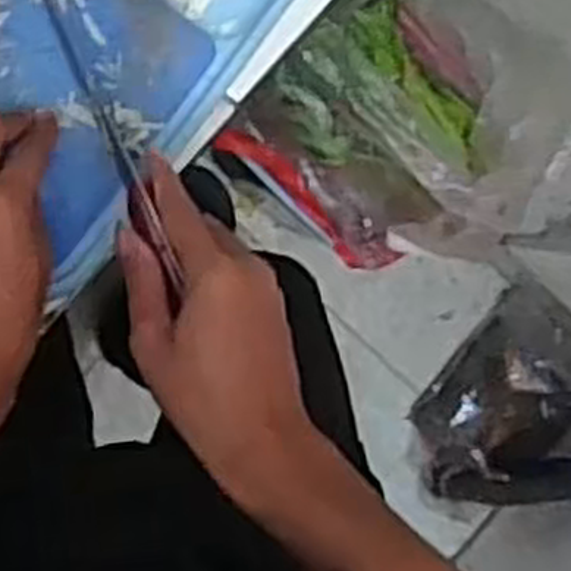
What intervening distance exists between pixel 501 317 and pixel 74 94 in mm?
1033

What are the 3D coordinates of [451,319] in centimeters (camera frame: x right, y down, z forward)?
(21.0, 4.1, 150.3)

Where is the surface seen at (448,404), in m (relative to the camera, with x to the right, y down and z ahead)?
(0.206, 0.151, 1.517)

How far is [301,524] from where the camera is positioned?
49.7cm

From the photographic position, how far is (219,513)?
489mm

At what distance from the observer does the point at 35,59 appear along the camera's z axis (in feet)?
1.89

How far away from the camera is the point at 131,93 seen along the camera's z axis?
588 mm

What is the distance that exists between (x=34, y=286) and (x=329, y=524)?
166 mm

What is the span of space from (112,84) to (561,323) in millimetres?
1048

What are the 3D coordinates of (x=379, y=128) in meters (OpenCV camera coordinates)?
(0.078, -0.133, 0.957)

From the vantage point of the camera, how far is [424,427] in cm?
151.4

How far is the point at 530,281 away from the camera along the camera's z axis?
1469mm

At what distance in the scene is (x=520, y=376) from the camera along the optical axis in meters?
1.53

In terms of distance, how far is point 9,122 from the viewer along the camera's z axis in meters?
0.54

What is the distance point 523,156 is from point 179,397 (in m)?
0.63

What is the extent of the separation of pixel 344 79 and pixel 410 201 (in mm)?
164

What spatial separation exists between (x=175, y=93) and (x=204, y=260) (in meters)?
0.12

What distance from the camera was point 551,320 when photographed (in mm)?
1531
